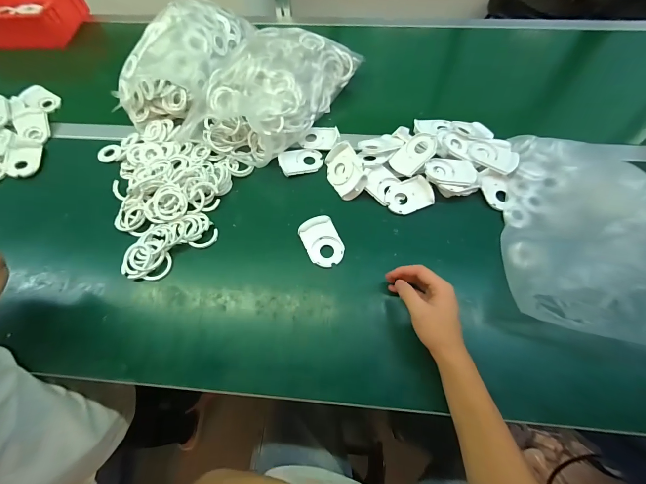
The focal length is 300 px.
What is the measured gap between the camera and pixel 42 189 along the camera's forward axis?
0.57 m

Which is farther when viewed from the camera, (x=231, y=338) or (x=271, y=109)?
(x=271, y=109)

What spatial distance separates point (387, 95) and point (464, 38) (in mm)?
597

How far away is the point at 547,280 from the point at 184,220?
0.55m

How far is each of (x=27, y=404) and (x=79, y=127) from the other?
61.1 centimetres

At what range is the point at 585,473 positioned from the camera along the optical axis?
2.748 feet

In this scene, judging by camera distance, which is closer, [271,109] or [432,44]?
[271,109]

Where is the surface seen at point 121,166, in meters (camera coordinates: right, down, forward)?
(-0.394, -0.147, 0.578)

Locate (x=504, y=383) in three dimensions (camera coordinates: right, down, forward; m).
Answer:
(0.238, 0.185, 0.386)

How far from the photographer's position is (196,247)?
49.3 cm

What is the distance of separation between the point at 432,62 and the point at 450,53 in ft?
0.40

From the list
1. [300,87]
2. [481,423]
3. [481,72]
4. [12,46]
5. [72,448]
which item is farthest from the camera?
[481,72]

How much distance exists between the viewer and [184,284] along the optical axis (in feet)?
1.53

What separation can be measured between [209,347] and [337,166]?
37.0 centimetres

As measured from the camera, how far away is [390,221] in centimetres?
50.8

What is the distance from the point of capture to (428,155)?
515mm

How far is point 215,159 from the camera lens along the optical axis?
0.58 meters

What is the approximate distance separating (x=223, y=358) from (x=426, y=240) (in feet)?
1.19

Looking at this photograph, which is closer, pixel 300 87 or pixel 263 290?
pixel 263 290

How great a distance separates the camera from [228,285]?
46.3 centimetres

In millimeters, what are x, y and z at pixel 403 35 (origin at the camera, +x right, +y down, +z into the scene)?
(550, -1416, 2023)

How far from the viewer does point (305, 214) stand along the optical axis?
525mm

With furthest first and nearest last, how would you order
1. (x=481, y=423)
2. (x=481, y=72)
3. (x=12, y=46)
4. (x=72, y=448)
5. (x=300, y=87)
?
1. (x=481, y=72)
2. (x=12, y=46)
3. (x=300, y=87)
4. (x=72, y=448)
5. (x=481, y=423)
